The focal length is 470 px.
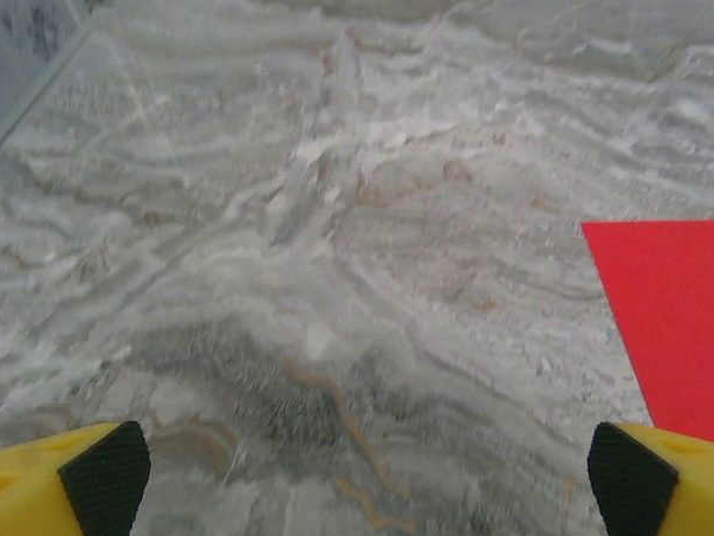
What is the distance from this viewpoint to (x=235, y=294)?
18.7 centimetres

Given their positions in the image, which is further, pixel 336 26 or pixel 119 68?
pixel 336 26

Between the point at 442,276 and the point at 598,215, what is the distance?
0.08m

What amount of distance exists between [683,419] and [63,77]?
1.174 ft

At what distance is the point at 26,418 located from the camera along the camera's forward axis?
15.9 centimetres

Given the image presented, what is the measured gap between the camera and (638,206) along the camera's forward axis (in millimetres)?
209

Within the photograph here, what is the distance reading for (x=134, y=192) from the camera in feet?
0.73

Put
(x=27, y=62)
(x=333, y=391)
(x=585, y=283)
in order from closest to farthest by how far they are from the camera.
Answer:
(x=333, y=391), (x=585, y=283), (x=27, y=62)

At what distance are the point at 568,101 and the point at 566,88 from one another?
0.01m

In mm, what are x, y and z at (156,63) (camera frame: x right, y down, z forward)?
(-124, -127, 288)

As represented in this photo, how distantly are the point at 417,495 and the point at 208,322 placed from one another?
0.10 metres

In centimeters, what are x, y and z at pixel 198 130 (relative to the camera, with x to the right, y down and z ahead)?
(-8.5, -7.3, 24.8)

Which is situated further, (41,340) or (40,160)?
(40,160)

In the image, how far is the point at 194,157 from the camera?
23.6 centimetres

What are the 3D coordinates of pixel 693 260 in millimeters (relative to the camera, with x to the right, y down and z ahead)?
(141, -3, 191)

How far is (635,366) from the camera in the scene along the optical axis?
16.5 centimetres

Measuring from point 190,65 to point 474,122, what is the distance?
0.575ft

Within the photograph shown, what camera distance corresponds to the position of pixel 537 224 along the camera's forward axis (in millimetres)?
205

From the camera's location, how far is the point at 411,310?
181 mm

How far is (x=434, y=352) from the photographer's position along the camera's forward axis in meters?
0.17

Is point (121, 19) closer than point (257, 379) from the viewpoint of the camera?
No

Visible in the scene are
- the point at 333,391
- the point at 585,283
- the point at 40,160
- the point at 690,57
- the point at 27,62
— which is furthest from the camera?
the point at 27,62

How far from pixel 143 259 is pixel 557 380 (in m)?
0.17
